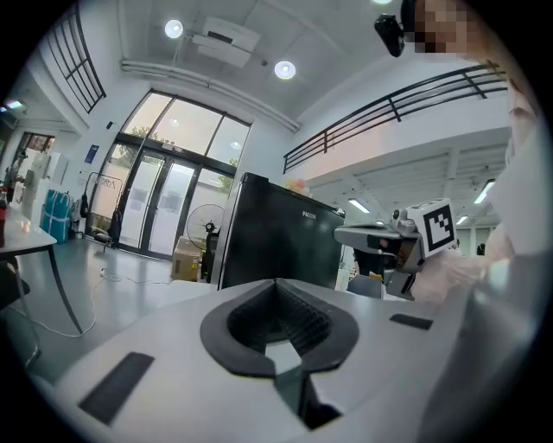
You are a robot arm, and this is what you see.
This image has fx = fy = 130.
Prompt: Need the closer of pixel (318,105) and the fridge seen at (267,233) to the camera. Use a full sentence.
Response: Of the fridge seen at (267,233) and pixel (318,105), the one nearer the lens is the fridge seen at (267,233).

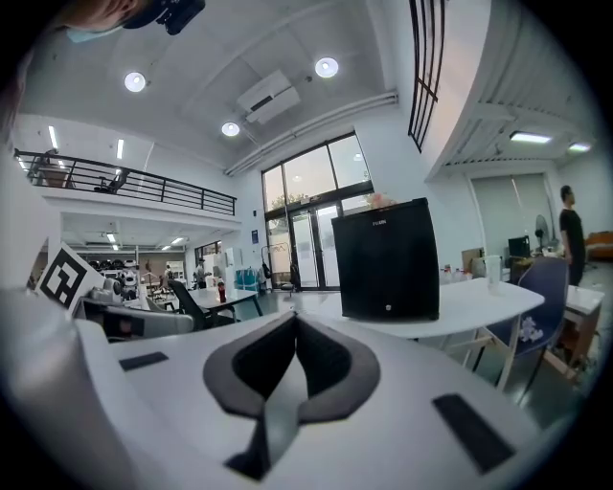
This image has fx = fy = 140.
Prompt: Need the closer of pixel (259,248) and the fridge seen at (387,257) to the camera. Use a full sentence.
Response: Of the fridge seen at (387,257) and pixel (259,248), the one nearer the lens is the fridge seen at (387,257).

